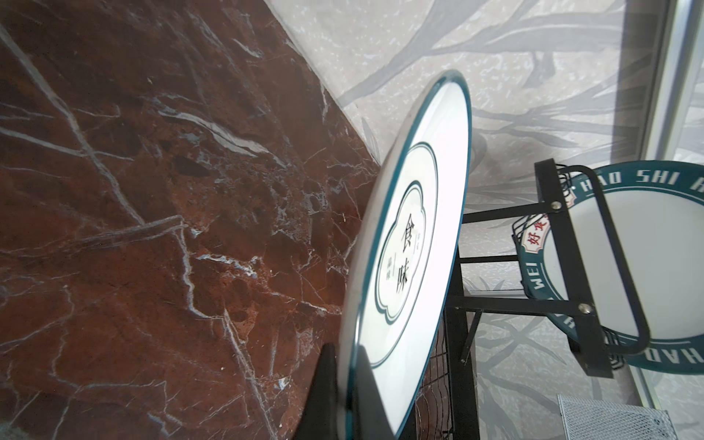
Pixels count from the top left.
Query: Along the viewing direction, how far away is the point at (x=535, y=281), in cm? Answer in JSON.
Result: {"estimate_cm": 30.7}
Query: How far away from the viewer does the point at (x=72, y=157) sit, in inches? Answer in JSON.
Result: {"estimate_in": 6.0}
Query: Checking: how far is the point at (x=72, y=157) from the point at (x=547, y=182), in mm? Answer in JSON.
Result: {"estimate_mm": 408}
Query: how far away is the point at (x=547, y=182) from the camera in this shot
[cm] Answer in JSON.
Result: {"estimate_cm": 27.1}
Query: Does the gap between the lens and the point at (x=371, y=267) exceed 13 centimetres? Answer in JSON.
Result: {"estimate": false}
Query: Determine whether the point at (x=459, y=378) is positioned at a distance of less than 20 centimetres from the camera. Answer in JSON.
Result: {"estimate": false}
